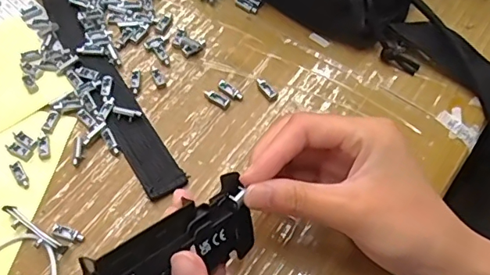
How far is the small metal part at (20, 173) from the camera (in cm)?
30.2
